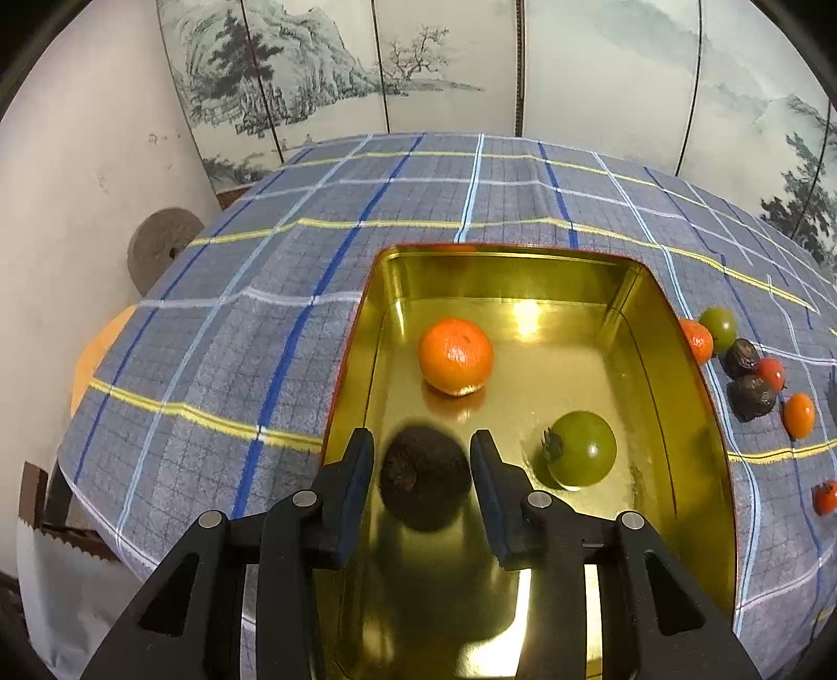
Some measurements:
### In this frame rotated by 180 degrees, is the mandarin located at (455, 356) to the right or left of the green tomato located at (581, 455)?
right

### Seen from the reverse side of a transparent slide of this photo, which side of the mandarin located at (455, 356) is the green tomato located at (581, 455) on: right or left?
left

